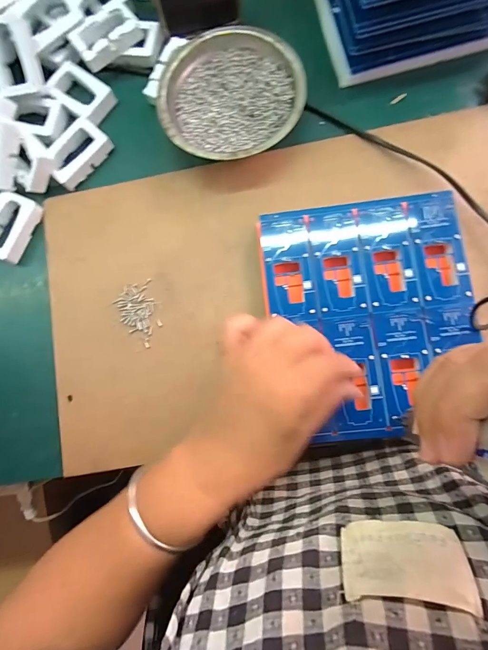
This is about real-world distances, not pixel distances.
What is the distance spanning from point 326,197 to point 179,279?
0.154m

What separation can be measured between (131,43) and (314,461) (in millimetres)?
431

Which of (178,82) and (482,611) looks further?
(178,82)

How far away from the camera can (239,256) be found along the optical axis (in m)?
0.316

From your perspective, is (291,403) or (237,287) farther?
(237,287)

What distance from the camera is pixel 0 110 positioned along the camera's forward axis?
12.92 inches

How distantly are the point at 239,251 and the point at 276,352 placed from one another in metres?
0.133

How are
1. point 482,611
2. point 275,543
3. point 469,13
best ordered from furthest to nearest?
point 469,13
point 275,543
point 482,611

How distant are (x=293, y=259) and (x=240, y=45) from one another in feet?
0.680

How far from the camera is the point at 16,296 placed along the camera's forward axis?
1.085 feet

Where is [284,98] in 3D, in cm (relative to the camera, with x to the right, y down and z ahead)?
(3.6, -20.2, 31.0)

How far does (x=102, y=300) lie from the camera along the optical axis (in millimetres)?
318

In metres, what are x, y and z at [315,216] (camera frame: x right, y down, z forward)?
(0.060, -0.092, 0.295)

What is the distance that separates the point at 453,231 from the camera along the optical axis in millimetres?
282

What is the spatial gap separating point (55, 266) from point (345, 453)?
0.313 meters

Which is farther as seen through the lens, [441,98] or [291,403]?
[441,98]

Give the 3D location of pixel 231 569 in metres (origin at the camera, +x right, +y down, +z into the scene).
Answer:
(-0.006, 0.131, 0.186)

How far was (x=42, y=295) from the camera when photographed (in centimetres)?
32.9

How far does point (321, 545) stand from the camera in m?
0.184

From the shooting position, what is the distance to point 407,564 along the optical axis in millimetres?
166

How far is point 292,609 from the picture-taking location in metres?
0.160

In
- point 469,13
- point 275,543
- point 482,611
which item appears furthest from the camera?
point 469,13

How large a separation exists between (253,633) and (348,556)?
2.21 inches
